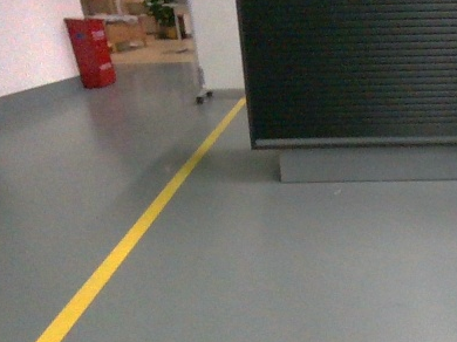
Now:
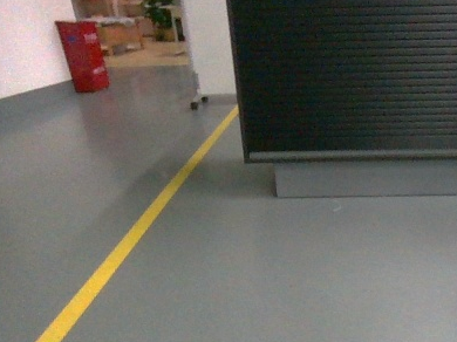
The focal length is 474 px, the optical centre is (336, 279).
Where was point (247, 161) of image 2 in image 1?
[254, 147]
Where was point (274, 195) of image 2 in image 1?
[279, 180]
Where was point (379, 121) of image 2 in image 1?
[376, 110]
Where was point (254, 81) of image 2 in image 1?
[261, 73]
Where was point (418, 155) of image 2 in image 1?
[413, 142]
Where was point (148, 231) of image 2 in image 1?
[162, 212]
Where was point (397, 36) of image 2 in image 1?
[393, 31]
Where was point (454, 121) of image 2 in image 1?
[446, 110]
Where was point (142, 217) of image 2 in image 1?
[156, 200]
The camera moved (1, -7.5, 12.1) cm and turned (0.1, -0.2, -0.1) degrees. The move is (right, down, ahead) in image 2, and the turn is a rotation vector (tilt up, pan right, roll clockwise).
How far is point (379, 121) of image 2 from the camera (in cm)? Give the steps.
Match in image 1: (376, 110)
Lens distortion: small
With the camera's turn undone = (376, 110) rotated by (-0.1, 0.2, 0.1) degrees = (378, 111)
Disparity in y = 111 - 121 = -10 px
Pixels from centre = 111 - 279 = -168 px
Depth = (focal length · move down - pixels from centre · move ahead) / disparity = (474 · (-7.5) - (-168) · 12.1) / (-10) = (-3555 - (-2032.8)) / (-10) = -1522.2 / (-10) = 152.2 cm
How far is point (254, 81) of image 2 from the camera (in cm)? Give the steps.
Match in image 1: (261, 73)
Lens distortion: small
With the camera's turn undone = (261, 73) rotated by (-0.1, 0.2, 0.1) degrees = (263, 74)
Disparity in x = 263 - 254 = 9 px, too small to triangulate
Depth ≈ 145.5 cm
